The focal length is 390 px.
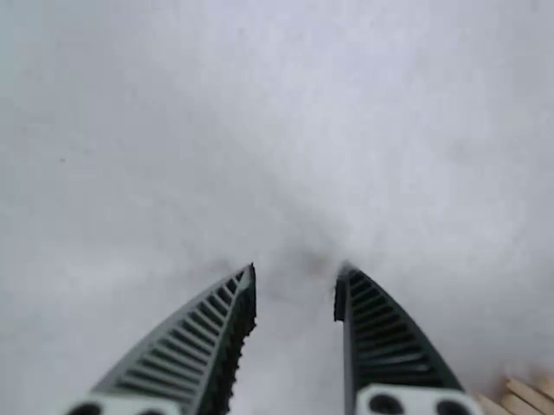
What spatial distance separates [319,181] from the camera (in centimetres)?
11.7

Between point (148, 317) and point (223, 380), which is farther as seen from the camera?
point (148, 317)

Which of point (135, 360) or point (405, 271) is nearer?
point (135, 360)

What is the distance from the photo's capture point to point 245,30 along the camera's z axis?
10.6 centimetres

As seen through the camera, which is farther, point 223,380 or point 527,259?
point 527,259

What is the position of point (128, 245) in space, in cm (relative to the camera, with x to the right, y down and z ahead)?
(-4.2, 1.3, 11.9)

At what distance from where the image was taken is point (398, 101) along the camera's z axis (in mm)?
112

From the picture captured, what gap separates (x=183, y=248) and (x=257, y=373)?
0.048 metres

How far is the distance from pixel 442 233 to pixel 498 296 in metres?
0.029

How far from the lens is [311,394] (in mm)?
130

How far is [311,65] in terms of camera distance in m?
0.109

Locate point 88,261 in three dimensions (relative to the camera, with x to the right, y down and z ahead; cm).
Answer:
(-5.4, 1.8, 11.9)

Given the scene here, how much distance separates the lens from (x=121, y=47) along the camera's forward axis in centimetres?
10.6

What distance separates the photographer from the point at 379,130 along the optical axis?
114 millimetres

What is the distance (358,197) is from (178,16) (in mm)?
71

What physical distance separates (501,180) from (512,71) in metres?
0.031

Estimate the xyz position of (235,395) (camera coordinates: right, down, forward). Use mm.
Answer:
(-11, 64, 130)

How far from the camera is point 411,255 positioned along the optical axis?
0.123 metres

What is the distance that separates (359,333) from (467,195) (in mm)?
57

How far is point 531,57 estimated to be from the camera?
0.110 m

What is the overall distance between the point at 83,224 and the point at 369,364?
8.8 centimetres
